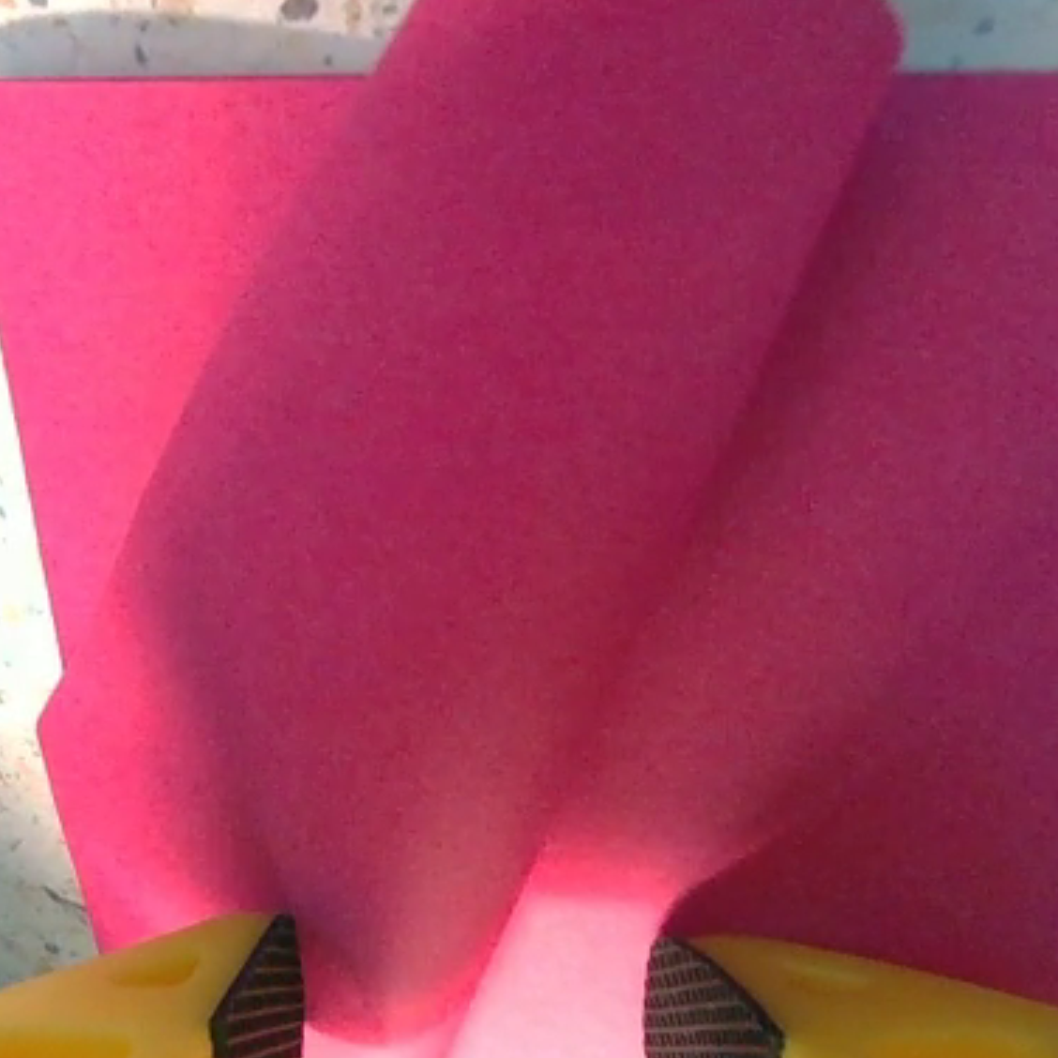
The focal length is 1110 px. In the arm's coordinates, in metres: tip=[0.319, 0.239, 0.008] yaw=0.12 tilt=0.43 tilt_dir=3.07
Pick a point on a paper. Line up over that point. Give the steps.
Paper: at (634, 457)
Where the gripper would land: (496, 968)
Gap right in the picture ~ 0.011 m
Gap up in the picture ~ 0.046 m
Picture right, in the arm's axes = (cos(yaw), sin(yaw)) = (cos(0.12), sin(0.12)) = (0.993, 0.120)
Picture up, in the arm's axes = (-sin(yaw), cos(yaw)) = (-0.120, 0.993)
Move = gap right * picture right + gap up * picture up = 0.011 * (0.993, 0.120) + 0.046 * (-0.120, 0.993) = (0.005, 0.047) m
Goal = tip + move = (0.319, 0.239) + (0.005, 0.047) = (0.324, 0.286) m
Distance to move = sqrt(0.005**2 + 0.047**2) = 0.047 m
Already lined up (within 0.02 m)? 0.047 >= 0.02, so no
